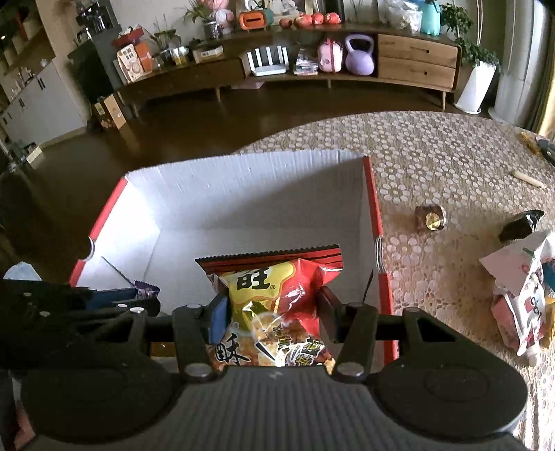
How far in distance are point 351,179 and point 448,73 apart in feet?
5.106

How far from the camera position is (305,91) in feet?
5.227

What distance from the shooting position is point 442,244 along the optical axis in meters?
0.272

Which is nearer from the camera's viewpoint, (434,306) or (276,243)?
(434,306)

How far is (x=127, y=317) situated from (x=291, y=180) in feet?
0.706

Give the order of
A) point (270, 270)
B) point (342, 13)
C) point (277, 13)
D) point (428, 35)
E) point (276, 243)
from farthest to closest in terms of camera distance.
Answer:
point (277, 13) → point (342, 13) → point (428, 35) → point (276, 243) → point (270, 270)

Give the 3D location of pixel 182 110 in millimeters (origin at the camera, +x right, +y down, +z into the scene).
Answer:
(-710, -941, 1769)

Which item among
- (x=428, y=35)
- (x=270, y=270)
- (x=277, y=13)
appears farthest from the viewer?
(x=277, y=13)

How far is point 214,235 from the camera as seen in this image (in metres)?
0.335

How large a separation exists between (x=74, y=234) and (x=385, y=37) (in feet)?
7.017

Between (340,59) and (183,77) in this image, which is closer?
(340,59)

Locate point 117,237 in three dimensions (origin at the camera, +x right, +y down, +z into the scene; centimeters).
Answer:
(-18.3, 0.6, 26.4)

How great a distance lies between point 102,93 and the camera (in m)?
1.713

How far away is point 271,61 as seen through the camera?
1.523 m

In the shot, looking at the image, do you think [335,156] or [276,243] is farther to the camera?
[276,243]

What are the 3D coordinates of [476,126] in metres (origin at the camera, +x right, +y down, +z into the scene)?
(0.438, -0.229, 0.403)

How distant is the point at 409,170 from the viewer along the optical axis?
353 mm

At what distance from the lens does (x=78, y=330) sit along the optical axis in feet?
0.339

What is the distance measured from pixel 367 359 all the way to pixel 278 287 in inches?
2.89

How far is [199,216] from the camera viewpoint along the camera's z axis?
325 millimetres

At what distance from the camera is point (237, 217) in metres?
0.318

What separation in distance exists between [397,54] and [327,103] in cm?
55.7

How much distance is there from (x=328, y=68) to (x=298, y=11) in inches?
19.77
